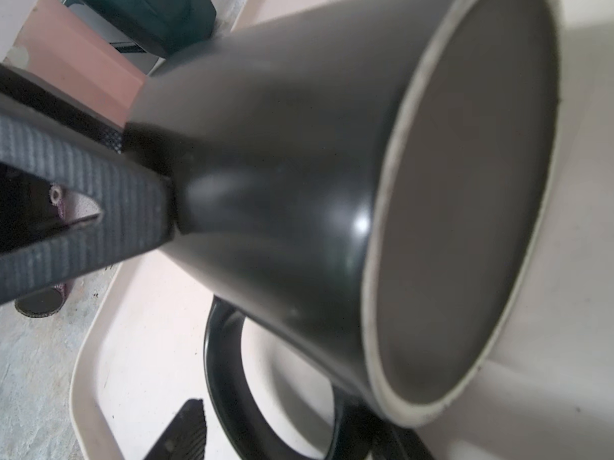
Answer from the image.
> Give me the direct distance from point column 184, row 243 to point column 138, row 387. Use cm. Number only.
14.3
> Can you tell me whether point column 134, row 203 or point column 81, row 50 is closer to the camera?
point column 134, row 203
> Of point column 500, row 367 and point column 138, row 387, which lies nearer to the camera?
point column 500, row 367
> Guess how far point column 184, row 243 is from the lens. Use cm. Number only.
8.0
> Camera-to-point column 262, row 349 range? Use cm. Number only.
14.1
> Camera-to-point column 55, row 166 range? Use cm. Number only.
6.6
